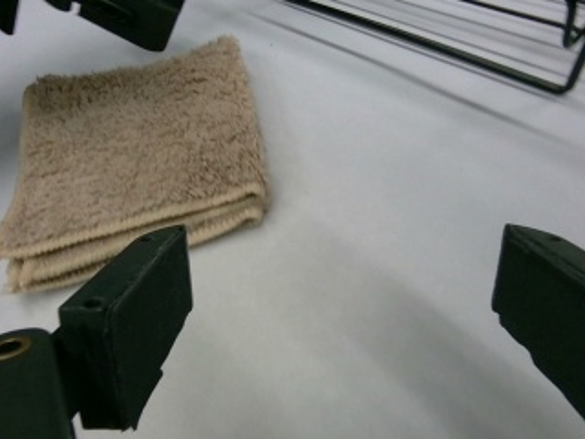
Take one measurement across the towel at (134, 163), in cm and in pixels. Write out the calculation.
Physical size ≈ 12.4 cm
Endpoints: (14, 190), (261, 135)
Size in pixels = sqrt((261 - 14)^2 + (190 - 135)^2) = 253 px
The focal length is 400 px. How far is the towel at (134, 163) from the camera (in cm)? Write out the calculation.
Depth = focal length * physical size / size in pixels = 400 * 12.4 / 253 = 19.6 cm
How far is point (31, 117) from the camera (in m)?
0.22
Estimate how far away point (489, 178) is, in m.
0.17
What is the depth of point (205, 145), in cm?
19.1
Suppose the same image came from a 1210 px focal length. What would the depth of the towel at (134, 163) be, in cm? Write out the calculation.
Depth = focal length * physical size / size in pixels = 1210 * 12.4 / 253 = 59.3 cm
